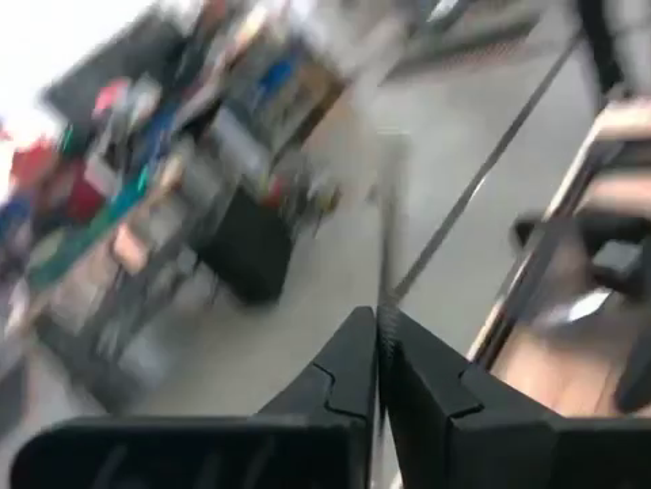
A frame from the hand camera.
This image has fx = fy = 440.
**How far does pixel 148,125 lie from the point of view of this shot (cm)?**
292.8

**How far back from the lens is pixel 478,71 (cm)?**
332.0

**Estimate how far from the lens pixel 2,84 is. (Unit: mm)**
2888

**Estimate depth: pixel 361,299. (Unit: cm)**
223.0

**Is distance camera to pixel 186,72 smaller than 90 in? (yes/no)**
No

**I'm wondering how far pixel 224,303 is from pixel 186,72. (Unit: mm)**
1697

